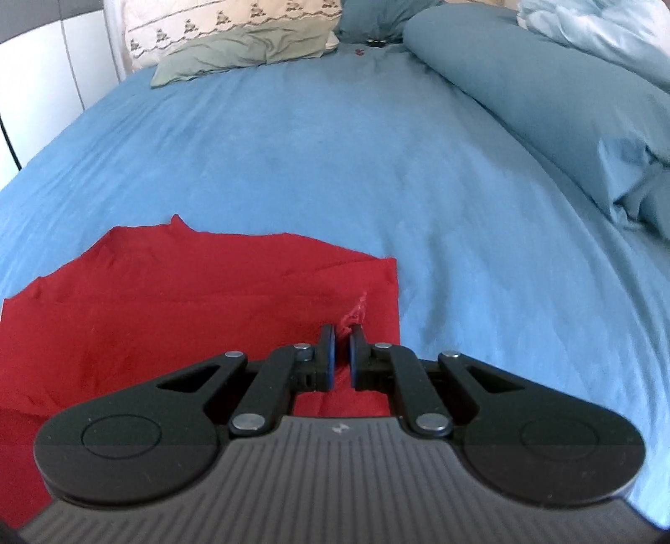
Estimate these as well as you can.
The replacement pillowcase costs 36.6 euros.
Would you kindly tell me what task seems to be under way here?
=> The gripper seems to be folding or arranging a red cloth on a bed.
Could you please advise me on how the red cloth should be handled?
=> Pinch it gently by an edge and move it slowly so that it doesn't bunch up.
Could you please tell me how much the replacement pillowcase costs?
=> 36.6 euros
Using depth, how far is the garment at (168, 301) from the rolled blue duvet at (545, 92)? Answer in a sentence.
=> The Euclidean distance from the garment at (168, 301) to the rolled blue duvet at (545, 92) measures 19.6 inches.
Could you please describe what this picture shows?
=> A black two-fingered gripper is pinching a piece of red fabric on a bed with a blue sheet, with pillows and bunched bedding towards the back.
